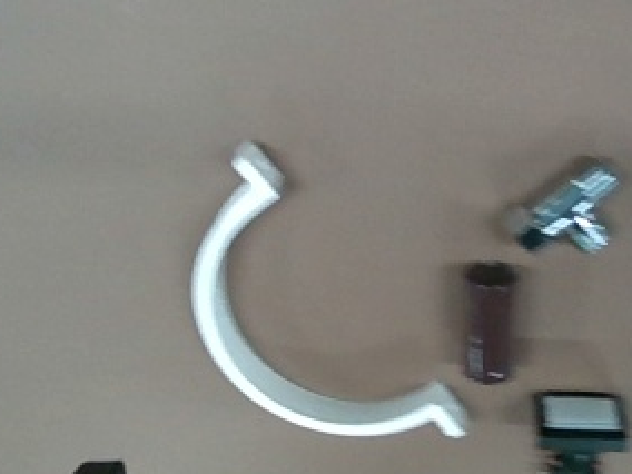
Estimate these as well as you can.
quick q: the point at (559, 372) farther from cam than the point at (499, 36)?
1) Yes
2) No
1

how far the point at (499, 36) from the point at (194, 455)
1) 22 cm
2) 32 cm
2

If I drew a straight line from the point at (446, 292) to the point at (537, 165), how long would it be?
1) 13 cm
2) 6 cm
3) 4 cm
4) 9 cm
4

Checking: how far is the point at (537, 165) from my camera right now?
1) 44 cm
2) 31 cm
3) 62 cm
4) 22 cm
1

